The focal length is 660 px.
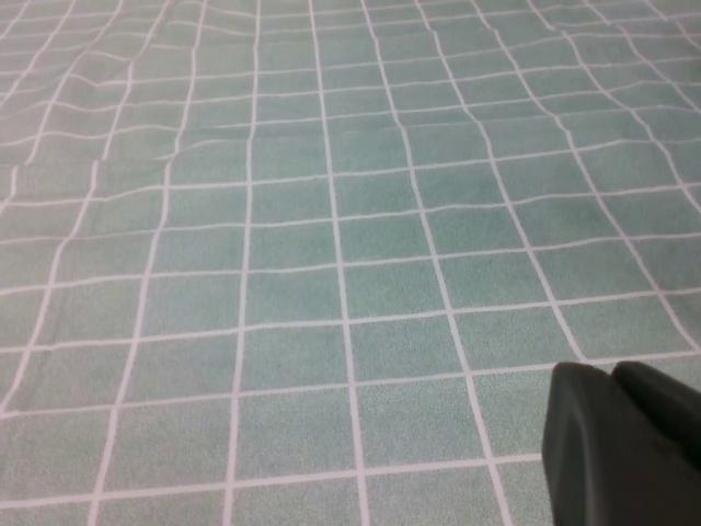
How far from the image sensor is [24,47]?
22.43 inches

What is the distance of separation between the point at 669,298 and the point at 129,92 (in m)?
0.39

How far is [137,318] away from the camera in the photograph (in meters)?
0.31

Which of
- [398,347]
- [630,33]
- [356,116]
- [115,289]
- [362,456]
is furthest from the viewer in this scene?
[630,33]

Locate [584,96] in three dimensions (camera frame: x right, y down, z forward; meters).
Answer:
(0.158, -0.116, 0.442)

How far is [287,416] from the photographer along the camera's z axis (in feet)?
0.87

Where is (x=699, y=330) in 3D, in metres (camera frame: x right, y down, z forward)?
(0.151, 0.025, 0.285)

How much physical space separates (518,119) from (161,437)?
29.4 centimetres

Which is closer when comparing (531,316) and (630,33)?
(531,316)

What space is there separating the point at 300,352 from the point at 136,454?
77 millimetres

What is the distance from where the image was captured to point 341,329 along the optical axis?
0.976ft

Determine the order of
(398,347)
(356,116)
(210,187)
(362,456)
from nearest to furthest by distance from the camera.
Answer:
(362,456) < (398,347) < (210,187) < (356,116)

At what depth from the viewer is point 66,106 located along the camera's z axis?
1.573 ft

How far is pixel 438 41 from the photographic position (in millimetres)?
528

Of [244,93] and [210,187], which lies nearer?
[210,187]

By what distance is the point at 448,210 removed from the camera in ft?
1.18

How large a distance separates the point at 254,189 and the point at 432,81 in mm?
171

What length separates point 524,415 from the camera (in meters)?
0.26

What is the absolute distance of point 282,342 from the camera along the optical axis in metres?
0.29

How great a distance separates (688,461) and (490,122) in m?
0.37

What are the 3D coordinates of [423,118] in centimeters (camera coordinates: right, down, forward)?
(5.1, -10.1, 43.7)

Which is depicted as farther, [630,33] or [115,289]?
[630,33]

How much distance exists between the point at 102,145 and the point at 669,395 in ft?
1.34
